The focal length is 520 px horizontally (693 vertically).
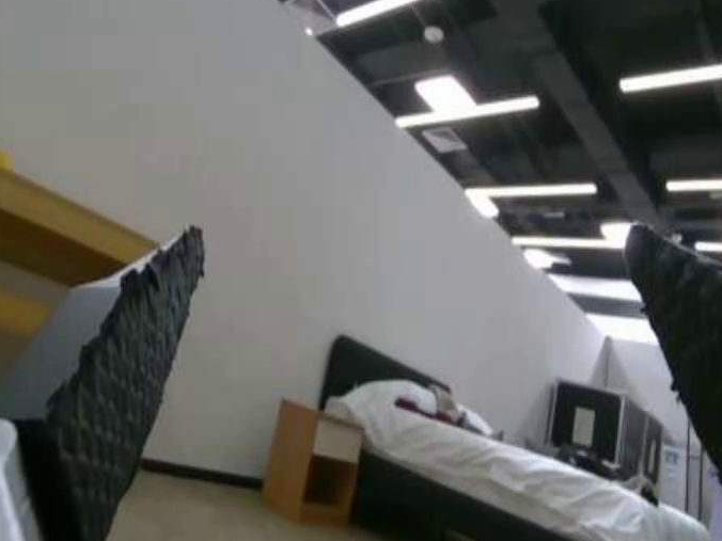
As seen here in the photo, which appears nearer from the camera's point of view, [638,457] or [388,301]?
[388,301]

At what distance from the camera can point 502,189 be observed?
23.764 feet

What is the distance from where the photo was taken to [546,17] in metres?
4.638

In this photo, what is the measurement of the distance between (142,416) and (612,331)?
308.34 inches

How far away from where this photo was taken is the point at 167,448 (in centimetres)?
265.1

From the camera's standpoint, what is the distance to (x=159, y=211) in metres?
2.585

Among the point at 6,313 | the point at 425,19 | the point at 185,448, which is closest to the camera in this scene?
the point at 6,313

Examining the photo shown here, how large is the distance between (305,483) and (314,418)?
0.258 metres

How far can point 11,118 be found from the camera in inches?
83.95

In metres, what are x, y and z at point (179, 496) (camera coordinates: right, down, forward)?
(-0.816, 0.769, 2.401)

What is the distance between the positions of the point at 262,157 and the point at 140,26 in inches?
31.82

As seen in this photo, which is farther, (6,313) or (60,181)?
(60,181)

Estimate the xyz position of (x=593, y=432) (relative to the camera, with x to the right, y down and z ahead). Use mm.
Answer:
(2511, 1308, 5549)

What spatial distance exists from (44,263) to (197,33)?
44.24 inches

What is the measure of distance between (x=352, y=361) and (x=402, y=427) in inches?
27.73

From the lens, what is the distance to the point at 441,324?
4285mm

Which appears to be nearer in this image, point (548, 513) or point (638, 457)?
point (548, 513)

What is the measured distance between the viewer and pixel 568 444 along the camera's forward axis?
562.2cm

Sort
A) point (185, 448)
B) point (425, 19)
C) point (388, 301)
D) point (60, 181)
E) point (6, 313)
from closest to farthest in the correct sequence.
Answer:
point (6, 313)
point (60, 181)
point (185, 448)
point (388, 301)
point (425, 19)

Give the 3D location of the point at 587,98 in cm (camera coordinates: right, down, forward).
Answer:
(235.4, -133.7, 524.9)

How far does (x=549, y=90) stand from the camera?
5370mm

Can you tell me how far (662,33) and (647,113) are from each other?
1.119 metres

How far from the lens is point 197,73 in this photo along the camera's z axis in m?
2.686
